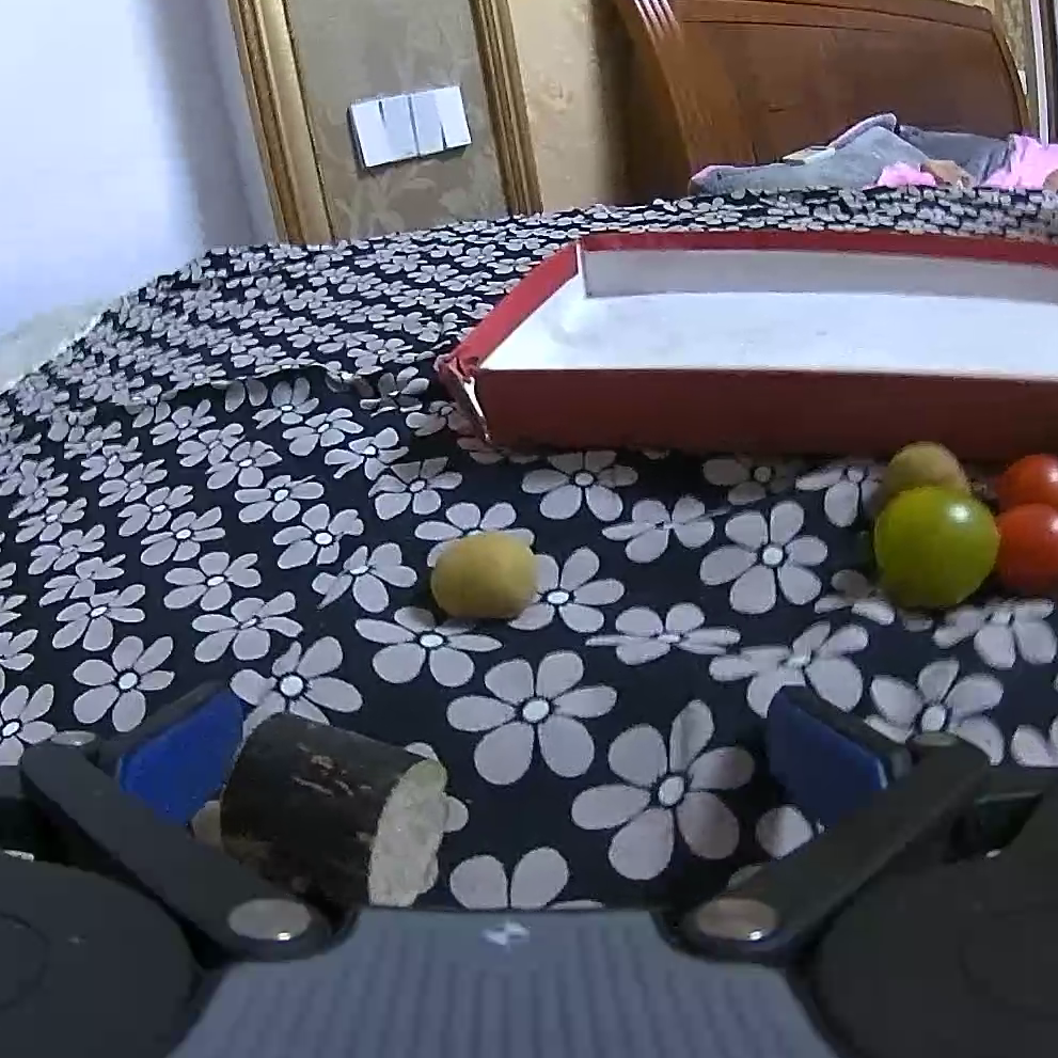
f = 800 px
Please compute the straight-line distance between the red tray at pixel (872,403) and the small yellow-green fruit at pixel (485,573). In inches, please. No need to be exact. Best guess: 5 in.
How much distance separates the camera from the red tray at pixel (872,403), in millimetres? Looks like 231 mm.
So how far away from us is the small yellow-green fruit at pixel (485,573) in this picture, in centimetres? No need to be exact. 21 cm or so.
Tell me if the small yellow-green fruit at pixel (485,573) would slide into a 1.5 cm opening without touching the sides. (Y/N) N.
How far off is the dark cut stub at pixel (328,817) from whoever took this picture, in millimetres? Approximately 120 mm.
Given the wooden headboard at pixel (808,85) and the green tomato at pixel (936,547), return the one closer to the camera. Going with the green tomato.
